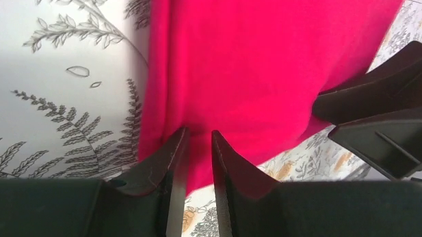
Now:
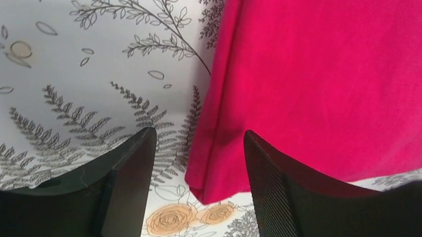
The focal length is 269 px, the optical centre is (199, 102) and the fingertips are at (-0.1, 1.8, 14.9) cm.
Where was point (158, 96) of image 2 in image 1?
[85, 100]
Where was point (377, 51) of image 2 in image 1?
[307, 10]
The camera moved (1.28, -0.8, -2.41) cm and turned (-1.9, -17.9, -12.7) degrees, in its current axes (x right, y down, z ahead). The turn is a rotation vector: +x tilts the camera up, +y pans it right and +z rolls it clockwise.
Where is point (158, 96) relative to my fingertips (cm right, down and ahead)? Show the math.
In image 1: (85, 100)
Lens distortion: small
Without the rotation = (85, 100) rotated by (1.9, 17.9, 12.7) degrees = (178, 77)
Disparity in x = 178 - 158 = 20 px
Pixels from centre = 178 - 199 = -21 px
Depth = (focal length × move right - pixels from centre × move ahead) / disparity = (269 × 1.28 - (-21) × (-2.41)) / 20 = (344.32 - 50.61) / 20 = 293.71 / 20 = 14.7 cm
Right of the camera = (x - centre x) × depth / focal length = (158 - 199) × 14.7 / 269 = -2.2 cm
Down from the camera = (y - centre y) × depth / focal length = (96 - 102) × 14.7 / 269 = -0.3 cm
From the fingertips = (right, down, depth) - fingertips = (-2.2, -0.3, 14.7) - (-0.1, 1.8, 14.9) = (-2.1, -2.1, -0.2) cm
Would the fingertips close on that exact spot? maybe
